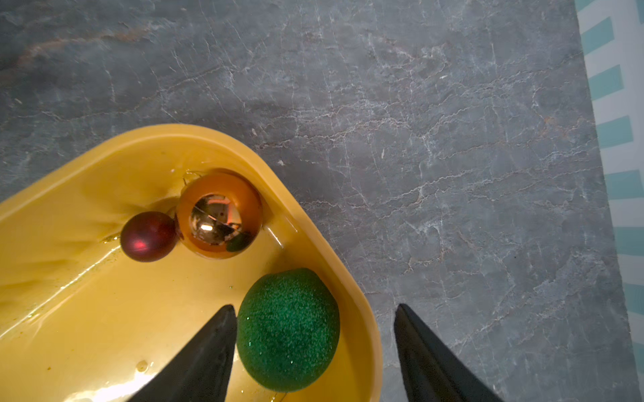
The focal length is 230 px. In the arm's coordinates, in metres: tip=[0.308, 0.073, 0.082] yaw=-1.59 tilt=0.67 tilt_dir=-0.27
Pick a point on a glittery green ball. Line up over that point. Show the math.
Glittery green ball: pixel (289, 313)
Going straight down, the gripper lands at: (311, 309)
Offset right in the picture: about -0.011 m
Offset up in the picture: about -0.001 m
Picture right, in the arm's axes = (cos(yaw), sin(yaw)) = (cos(-1.59), sin(-1.59)) = (-0.019, -1.000)
Picture up, in the arm's axes = (-sin(yaw), cos(yaw)) = (1.000, -0.019)
Move = offset right * picture right + offset up * picture up = -0.011 * (-0.019, -1.000) + (-0.001) * (1.000, -0.019) = (-0.001, 0.011) m
Goal = tip + move = (0.308, 0.073) + (-0.001, 0.011) = (0.307, 0.084) m
Distance to move = sqrt((-0.001)^2 + 0.011^2) = 0.011 m
Already lined up (within 0.02 m)? 0.011 < 0.02, so yes
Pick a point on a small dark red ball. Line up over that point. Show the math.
Small dark red ball: pixel (148, 235)
Going straight down, the gripper lands at: (311, 309)
Offset right in the picture: about -0.090 m
Offset up in the picture: about 0.034 m
Picture right, in the arm's axes = (cos(yaw), sin(yaw)) = (cos(-1.59), sin(-1.59)) = (-0.019, -1.000)
Picture up, in the arm's axes = (-sin(yaw), cos(yaw)) = (1.000, -0.019)
Move = offset right * picture right + offset up * picture up = -0.090 * (-0.019, -1.000) + 0.034 * (1.000, -0.019) = (0.036, 0.089) m
Goal = tip + move = (0.308, 0.073) + (0.036, 0.089) = (0.344, 0.162) m
Distance to move = sqrt(0.036^2 + 0.089^2) = 0.096 m
Already lined up (within 0.02 m)? 0.096 >= 0.02, so no
